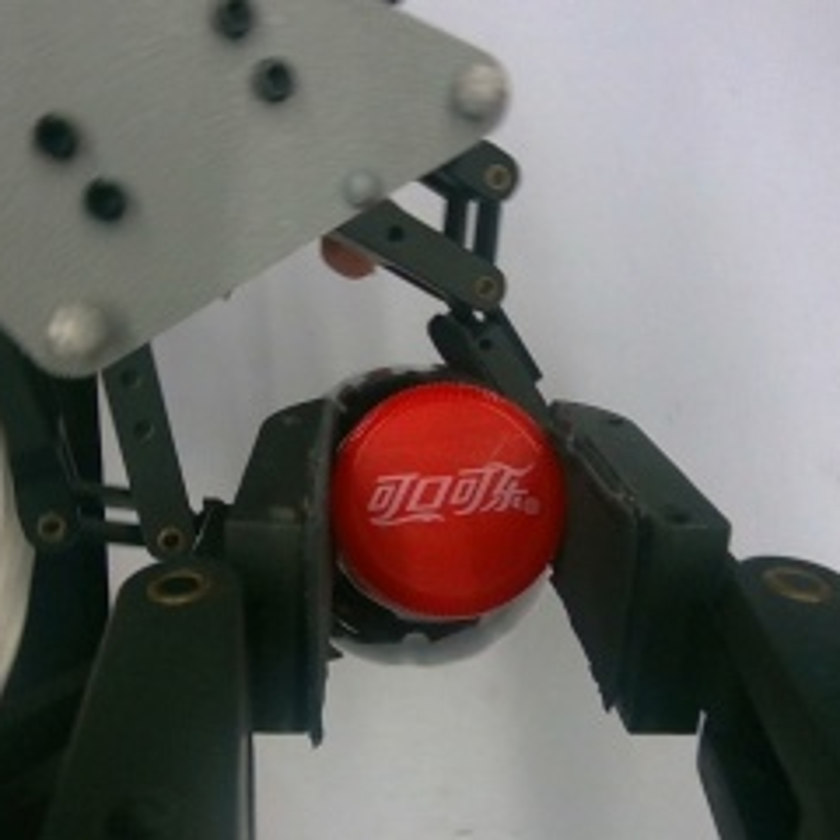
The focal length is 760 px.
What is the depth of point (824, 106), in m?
0.307
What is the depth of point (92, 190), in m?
0.081
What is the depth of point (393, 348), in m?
0.294
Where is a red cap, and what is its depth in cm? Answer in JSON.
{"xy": [442, 502], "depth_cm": 11.0}
